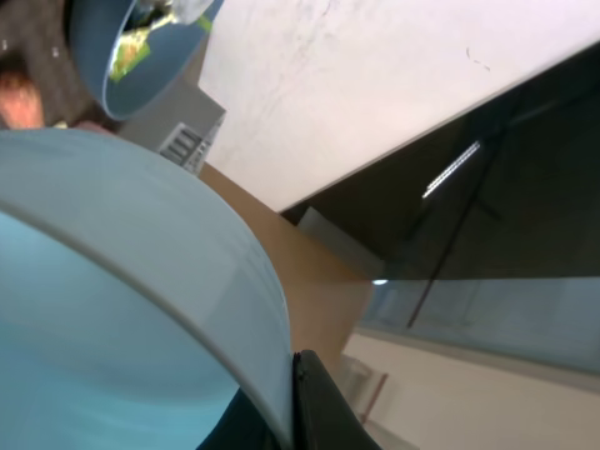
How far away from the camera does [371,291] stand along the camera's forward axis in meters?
1.404

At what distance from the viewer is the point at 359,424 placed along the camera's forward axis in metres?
0.060

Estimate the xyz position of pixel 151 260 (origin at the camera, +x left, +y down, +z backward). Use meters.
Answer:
(0.022, 0.005, -0.058)

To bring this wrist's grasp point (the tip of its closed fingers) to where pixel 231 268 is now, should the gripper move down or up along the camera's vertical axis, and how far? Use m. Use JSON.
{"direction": "up", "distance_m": 0.026}

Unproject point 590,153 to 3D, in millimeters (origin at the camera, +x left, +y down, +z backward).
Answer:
(-890, -221, -1274)

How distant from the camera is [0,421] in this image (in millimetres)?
114

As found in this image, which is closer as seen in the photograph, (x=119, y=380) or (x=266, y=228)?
(x=119, y=380)

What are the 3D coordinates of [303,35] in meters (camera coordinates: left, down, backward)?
(-0.004, -0.263, -0.562)

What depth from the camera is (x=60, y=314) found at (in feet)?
0.414

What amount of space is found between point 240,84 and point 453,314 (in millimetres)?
1777

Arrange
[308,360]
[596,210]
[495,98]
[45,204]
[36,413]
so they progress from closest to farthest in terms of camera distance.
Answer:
[45,204] → [308,360] → [36,413] → [495,98] → [596,210]

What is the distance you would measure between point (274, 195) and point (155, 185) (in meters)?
1.099

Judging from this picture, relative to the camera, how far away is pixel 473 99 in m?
0.506

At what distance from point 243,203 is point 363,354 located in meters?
2.067

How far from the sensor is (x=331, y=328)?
1.325 metres

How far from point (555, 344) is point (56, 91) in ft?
5.739

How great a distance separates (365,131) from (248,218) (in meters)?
0.655

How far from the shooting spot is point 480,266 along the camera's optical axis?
80.85 inches

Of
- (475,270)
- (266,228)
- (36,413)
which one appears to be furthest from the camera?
(475,270)

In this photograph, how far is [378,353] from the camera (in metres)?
2.755

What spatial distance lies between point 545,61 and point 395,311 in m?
2.414

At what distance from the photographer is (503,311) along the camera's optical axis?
1.799m

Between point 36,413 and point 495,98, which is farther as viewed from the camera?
point 495,98

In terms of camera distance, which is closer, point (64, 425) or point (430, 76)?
point (64, 425)

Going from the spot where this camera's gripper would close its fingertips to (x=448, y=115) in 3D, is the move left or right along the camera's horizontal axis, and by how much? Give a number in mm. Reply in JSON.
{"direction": "right", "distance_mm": 203}

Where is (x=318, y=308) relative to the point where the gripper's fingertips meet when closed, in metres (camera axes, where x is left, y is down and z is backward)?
(-0.061, 0.233, -1.217)

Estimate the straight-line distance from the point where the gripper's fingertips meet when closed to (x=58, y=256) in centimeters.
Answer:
7.8
